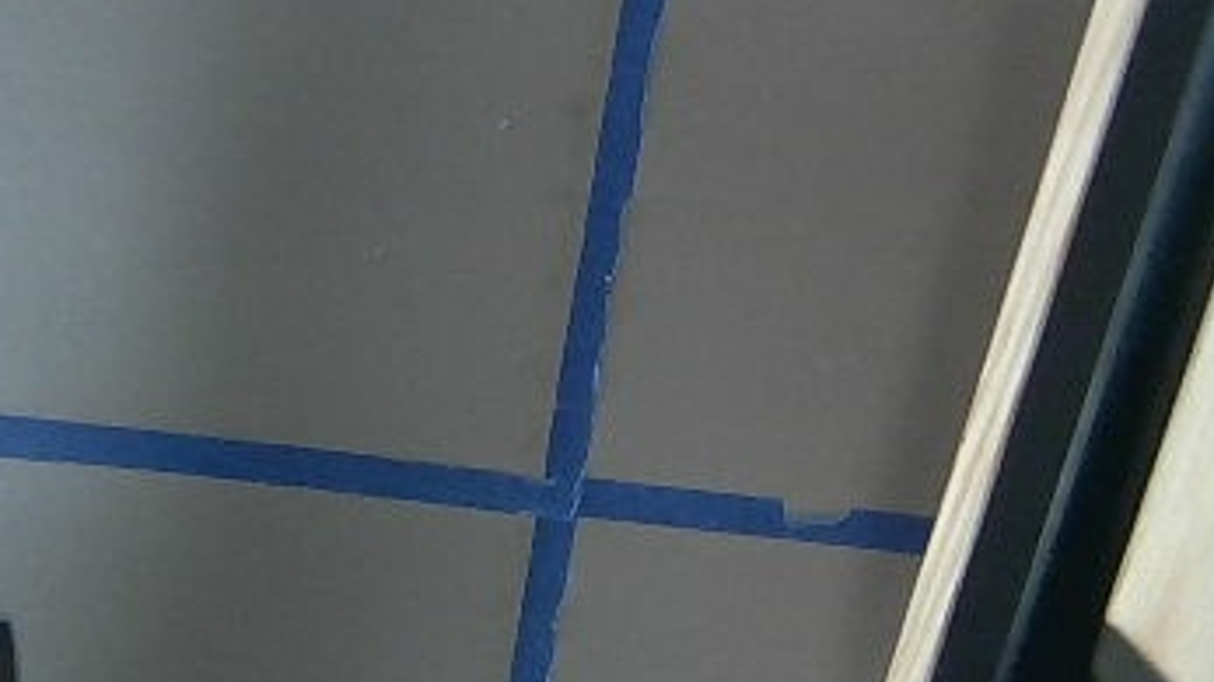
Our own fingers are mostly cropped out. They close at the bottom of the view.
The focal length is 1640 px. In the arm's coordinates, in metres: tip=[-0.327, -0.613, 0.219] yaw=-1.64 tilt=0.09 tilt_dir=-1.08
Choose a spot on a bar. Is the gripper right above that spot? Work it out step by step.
Bar: at (1135, 306)
Where the gripper would land: (394, 280)
Gap right in the picture ≈ 0.043 m
Gap up in the picture ≈ 0.040 m
Picture right, in the arm's axes = (cos(yaw), sin(yaw)) = (cos(-1.64), sin(-1.64)) = (-0.069, -0.998)
Picture up, in the arm's axes = (-sin(yaw), cos(yaw)) = (0.998, -0.069)
Move = gap right × picture right + gap up × picture up = 0.043 × (-0.069, -0.998) + 0.040 × (0.998, -0.069) = (0.037, -0.046) m
New position = tip + move = (-0.327, -0.613) + (0.037, -0.046) = (-0.290, -0.659) m
Distance to move = √(0.037² + (-0.046)²) = 0.059 m
Lined up (within 0.02 m)? 0.059 ≥ 0.02, so no
